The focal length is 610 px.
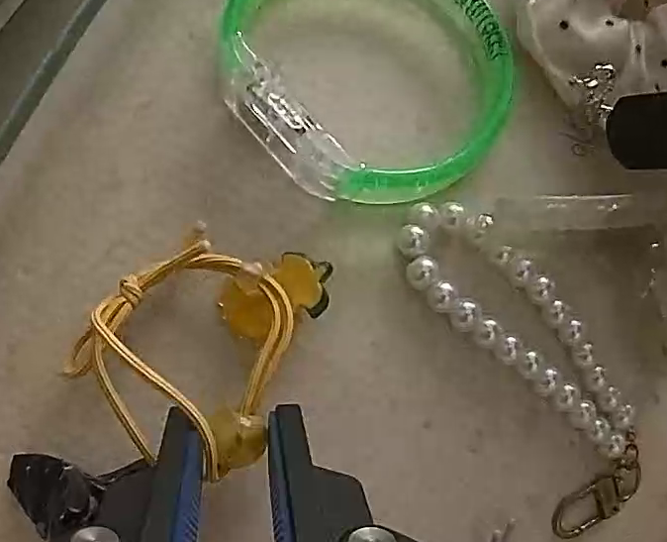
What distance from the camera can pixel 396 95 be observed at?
15.7cm

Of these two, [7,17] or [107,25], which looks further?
[7,17]

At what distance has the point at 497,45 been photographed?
0.155 meters

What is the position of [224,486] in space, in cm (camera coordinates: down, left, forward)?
(5.0, 2.4, 13.5)

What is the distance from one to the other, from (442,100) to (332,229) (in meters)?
0.048

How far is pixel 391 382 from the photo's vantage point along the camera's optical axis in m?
0.145

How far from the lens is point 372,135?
6.04 inches

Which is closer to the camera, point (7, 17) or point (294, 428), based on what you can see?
point (294, 428)

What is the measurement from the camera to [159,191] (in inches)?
5.56

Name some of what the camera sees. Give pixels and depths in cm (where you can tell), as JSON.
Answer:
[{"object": "pearl strand", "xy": [514, 325]}, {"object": "yellow elastic hair tie", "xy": [177, 330]}, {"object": "green bangle", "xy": [370, 77]}, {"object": "beige-lined tray", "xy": [53, 147], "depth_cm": 12.7}]

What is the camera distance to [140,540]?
78 millimetres

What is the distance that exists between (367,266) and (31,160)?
0.270 ft

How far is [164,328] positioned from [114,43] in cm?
6.9

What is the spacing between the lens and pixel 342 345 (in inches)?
5.67

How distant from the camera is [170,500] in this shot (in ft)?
0.290

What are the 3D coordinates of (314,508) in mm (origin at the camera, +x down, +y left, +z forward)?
(37, 2, 92)

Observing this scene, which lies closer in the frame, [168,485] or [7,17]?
[168,485]

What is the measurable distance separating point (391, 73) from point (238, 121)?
44mm
